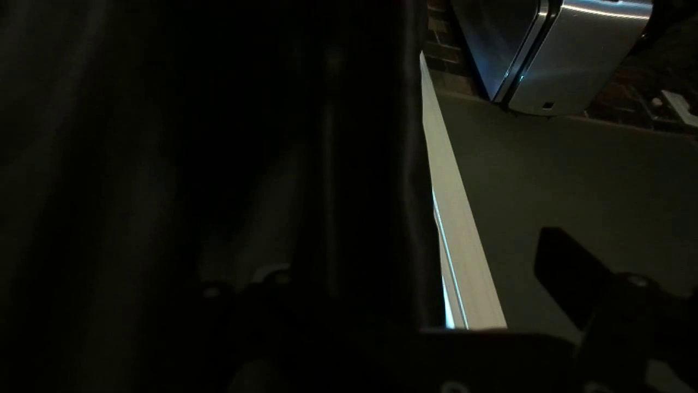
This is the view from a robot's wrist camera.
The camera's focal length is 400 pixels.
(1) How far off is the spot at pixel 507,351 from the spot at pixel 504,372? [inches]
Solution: 0.3 in.
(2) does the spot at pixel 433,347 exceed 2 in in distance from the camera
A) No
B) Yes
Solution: B
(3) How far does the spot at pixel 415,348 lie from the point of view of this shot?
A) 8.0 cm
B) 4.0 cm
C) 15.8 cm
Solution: A
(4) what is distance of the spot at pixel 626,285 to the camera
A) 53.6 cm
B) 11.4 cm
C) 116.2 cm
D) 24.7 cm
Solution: B
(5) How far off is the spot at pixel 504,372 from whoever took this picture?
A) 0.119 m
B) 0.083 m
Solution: B
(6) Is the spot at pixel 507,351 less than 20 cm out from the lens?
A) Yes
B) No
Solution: A
